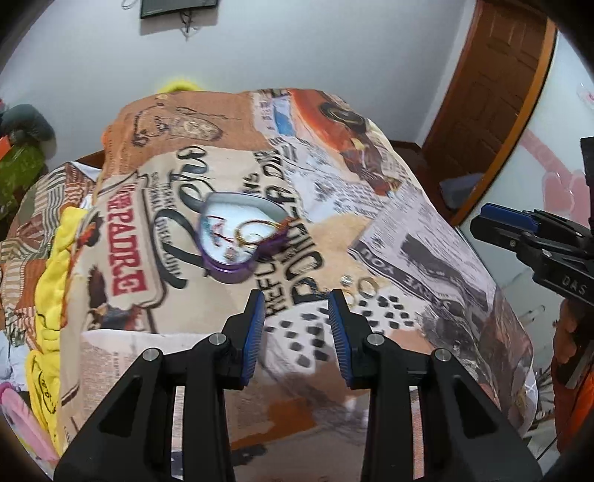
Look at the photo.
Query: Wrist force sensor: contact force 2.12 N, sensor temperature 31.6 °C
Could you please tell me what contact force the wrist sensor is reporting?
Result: The wrist sensor reports a contact force of 2.12 N.
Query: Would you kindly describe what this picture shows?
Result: A robot gripper reaches over a bed with a printed, newspaper-style cover, on which a purple heart-shaped container holding jewelry sits near a few loose rings.
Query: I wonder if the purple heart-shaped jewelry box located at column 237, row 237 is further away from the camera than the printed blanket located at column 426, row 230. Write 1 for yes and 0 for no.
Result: 0
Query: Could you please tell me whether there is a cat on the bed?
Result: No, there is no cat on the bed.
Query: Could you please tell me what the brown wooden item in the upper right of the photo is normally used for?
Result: Entering or leaving a room
